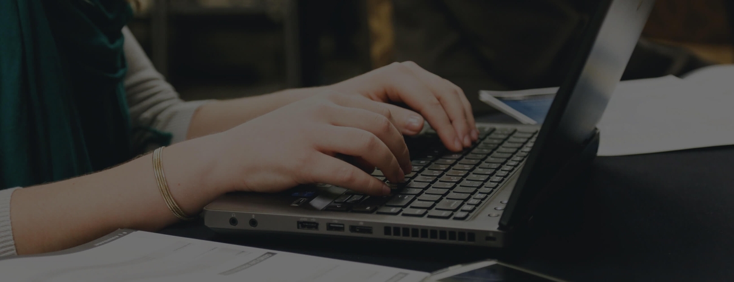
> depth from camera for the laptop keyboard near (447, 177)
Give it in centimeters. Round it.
Its depth is about 82 centimeters.
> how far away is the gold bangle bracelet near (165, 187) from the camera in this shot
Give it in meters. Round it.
About 0.79 meters.
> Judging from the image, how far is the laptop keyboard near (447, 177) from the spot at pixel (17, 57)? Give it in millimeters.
Approximately 515 millimeters.
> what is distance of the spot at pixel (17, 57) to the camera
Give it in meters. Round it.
The camera is 1.00 meters from the spot at pixel (17, 57).
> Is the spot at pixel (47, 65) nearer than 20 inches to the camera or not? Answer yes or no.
no
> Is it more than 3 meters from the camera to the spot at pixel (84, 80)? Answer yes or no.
no
